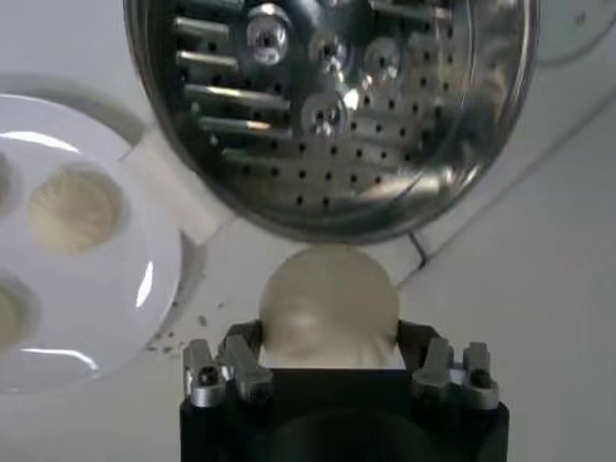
At what distance from the camera does the baozi seen at 329,305 appear? 0.228 m
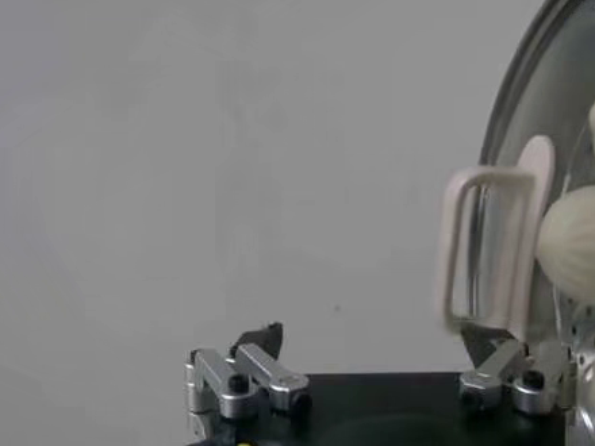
At what distance from the camera does pixel 300,23 appear? 0.537 m
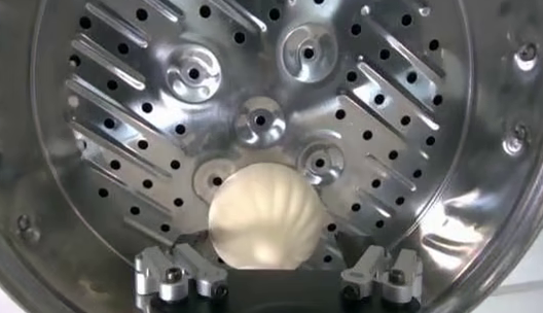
At what distance from the camera does the perforated tray seen at 233,91 appear? 0.212 m
